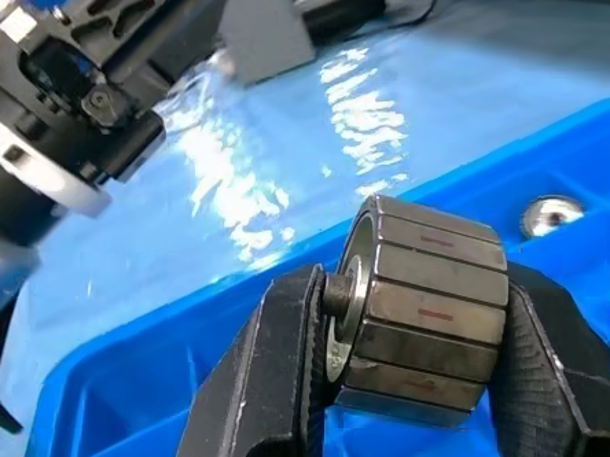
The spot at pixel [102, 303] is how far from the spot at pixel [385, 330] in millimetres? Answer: 379 mm
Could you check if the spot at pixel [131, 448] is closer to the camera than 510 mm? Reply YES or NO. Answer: YES
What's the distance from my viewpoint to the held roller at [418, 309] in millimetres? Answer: 76 mm
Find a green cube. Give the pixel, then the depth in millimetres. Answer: This photo doesn't show any green cube.
